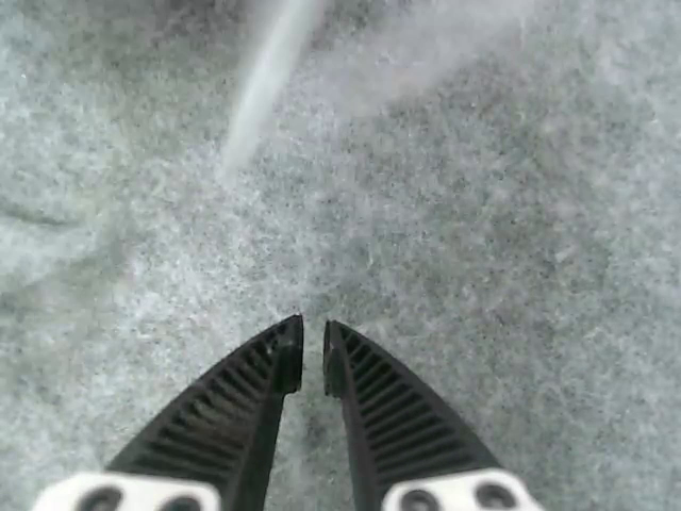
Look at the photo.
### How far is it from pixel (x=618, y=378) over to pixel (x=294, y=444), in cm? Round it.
10 centimeters

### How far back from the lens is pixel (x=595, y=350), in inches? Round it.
6 inches

